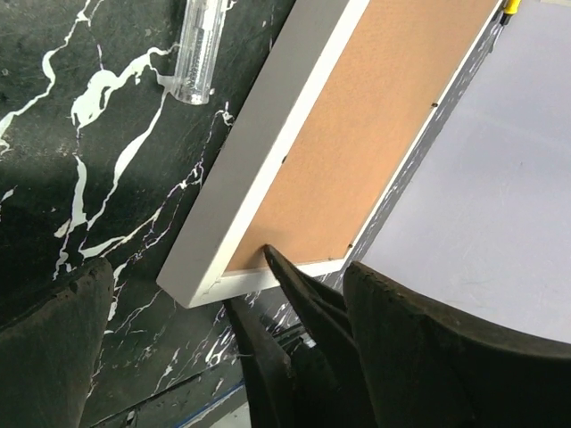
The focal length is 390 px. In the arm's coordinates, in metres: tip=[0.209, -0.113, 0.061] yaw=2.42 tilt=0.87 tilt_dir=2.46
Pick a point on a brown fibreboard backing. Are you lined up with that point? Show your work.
Brown fibreboard backing: pixel (411, 39)
Spot straight below the gripper: (144, 205)
Gap right in the image ≈ 0.259 m
Gap up in the image ≈ -0.008 m (measured in the arm's xy plane; from this camera angle, the point appears above the landing spot)
Image right, in the arm's axes = (cos(yaw), sin(yaw)) = (cos(2.42), sin(2.42)) = (-0.751, 0.661)
Image up, in the arm's axes = (-sin(yaw), cos(yaw)) = (-0.661, -0.751)
Move = gap right * image right + gap up * image up = 0.259 * (-0.751, 0.661) + (-0.008) * (-0.661, -0.751) = (-0.189, 0.177) m
Goal = tip + move = (0.209, -0.113) + (-0.189, 0.177) = (0.020, 0.064) m
Length of the move = sqrt((-0.189)^2 + 0.177^2) = 0.259 m
Lined up (within 0.02 m)? 0.259 >= 0.02, so no
